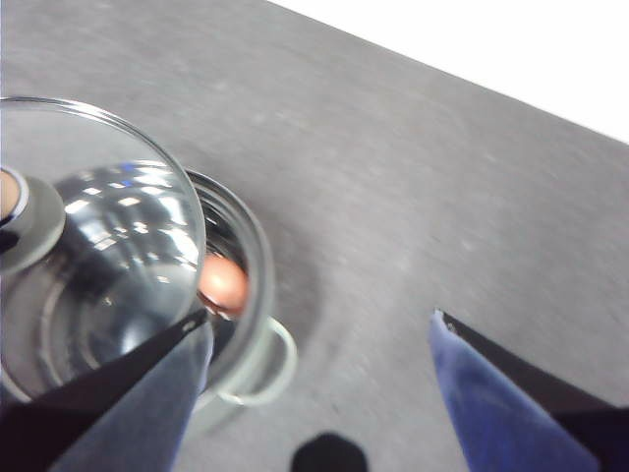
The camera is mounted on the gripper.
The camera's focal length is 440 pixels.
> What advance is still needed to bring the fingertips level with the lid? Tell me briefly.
Something like 28.7 cm.
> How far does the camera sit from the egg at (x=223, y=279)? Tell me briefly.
It's 41.5 cm away.
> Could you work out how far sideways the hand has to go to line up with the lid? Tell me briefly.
Something like 21.0 cm left.
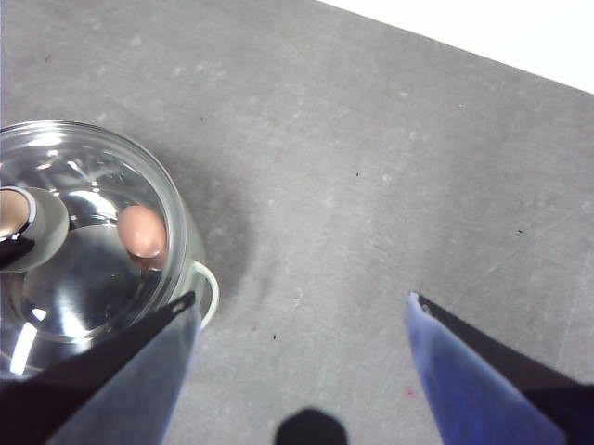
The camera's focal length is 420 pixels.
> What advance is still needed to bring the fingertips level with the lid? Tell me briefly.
Something like 31.6 cm.
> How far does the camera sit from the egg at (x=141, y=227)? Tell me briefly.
It's 41.3 cm away.
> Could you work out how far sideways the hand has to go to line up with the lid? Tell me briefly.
Something like 23.0 cm left.
